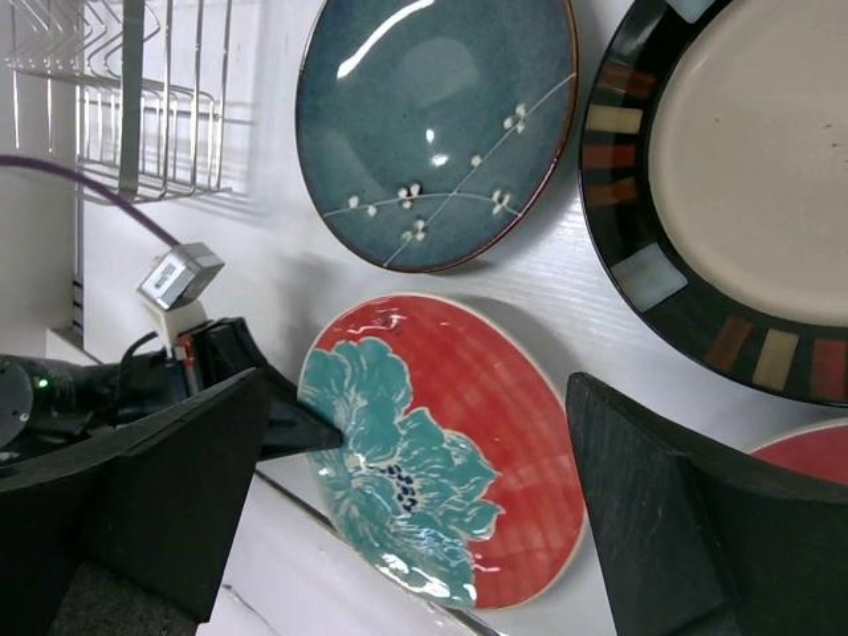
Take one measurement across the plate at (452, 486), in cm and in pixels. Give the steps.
Real span ≈ 21.1 cm
Edges: (408, 294), (472, 607)
Apparent span = √((472 - 408)² + (607 - 294)²) = 319 px
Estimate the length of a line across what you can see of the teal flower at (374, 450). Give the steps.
Real span ≈ 17.9 cm
Edges: (304, 369), (472, 564)
Apparent span = √((472 - 304)² + (564 - 369)²) = 257 px
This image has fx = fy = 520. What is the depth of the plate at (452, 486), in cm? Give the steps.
Depth = focal length · real span / apparent span = 520 · 21.1 / 319 = 34.4 cm
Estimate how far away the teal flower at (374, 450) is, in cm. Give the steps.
Depth = focal length · real span / apparent span = 520 · 17.9 / 257 = 36.2 cm
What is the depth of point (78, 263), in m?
0.72
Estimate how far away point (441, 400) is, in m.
0.34
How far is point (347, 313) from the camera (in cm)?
35.8
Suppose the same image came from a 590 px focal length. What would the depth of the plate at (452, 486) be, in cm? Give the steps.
Depth = focal length · real span / apparent span = 590 · 21.1 / 319 = 39.0 cm
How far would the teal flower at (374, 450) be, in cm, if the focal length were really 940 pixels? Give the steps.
Depth = focal length · real span / apparent span = 940 · 17.9 / 257 = 65.5 cm
